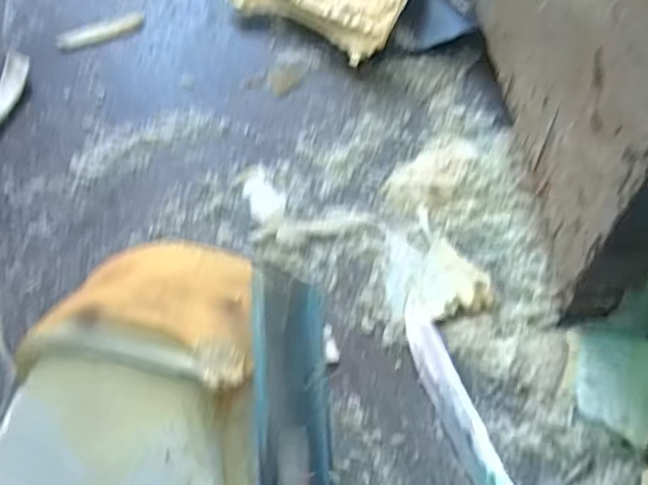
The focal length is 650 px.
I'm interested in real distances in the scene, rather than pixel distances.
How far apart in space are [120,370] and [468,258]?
0.337 m

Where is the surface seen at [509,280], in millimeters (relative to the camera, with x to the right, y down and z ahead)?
(157, 32, 576)

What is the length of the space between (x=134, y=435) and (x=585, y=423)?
0.343 metres

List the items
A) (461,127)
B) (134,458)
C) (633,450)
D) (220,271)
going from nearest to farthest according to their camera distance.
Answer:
1. (134,458)
2. (220,271)
3. (633,450)
4. (461,127)

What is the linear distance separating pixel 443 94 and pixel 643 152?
0.990 feet

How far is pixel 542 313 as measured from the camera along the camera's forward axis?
1.829 feet

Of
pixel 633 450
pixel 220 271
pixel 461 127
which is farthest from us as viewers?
pixel 461 127

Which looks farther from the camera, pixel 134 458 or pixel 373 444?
pixel 373 444

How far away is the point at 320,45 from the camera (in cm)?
68.8

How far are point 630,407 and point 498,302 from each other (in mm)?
121

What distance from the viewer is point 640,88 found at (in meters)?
0.381

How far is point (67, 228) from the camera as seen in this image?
1.965ft

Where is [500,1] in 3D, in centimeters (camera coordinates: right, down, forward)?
(15.5, -21.4, 58.7)

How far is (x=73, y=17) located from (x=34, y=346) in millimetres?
495

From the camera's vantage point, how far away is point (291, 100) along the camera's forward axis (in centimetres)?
66.5

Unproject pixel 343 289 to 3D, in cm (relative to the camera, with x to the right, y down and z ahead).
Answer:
(1.6, 4.0, 57.0)

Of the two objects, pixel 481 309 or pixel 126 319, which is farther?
pixel 481 309

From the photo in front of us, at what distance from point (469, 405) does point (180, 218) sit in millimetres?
297

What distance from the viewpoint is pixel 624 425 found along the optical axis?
514mm

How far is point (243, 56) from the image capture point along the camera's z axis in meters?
0.691

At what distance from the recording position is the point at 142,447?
1.143ft

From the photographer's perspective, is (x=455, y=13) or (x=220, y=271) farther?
(x=455, y=13)

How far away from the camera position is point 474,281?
0.562 metres
